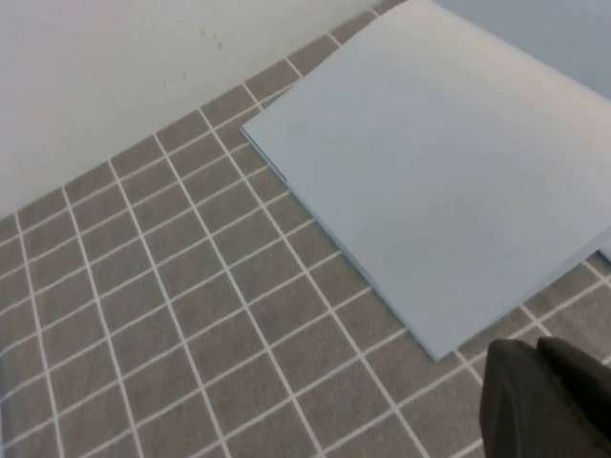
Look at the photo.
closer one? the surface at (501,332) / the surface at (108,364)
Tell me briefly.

the surface at (501,332)

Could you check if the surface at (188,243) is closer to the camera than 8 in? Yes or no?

No.

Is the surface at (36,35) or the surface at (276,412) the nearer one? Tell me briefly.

The surface at (276,412), by the look of it.

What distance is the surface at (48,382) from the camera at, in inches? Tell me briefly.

16.3 in or so.

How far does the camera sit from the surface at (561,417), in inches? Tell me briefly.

Somewhere near 3.2 in.

